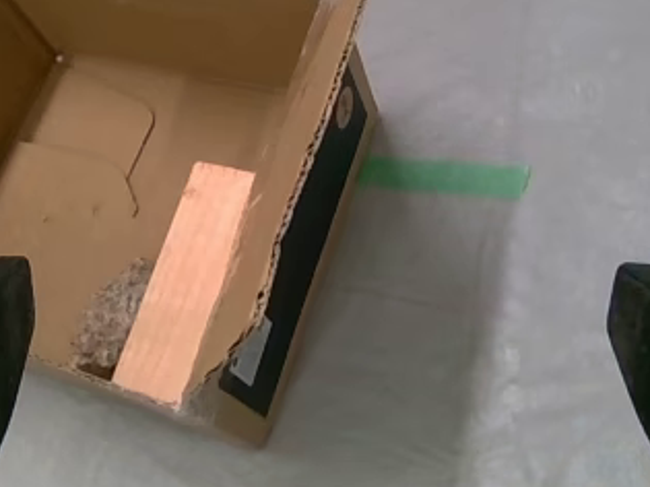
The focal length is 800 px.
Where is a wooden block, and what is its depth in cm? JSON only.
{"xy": [153, 370], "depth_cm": 38.0}
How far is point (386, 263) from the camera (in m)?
0.42
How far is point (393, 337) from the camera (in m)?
0.40
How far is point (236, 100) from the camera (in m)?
0.49
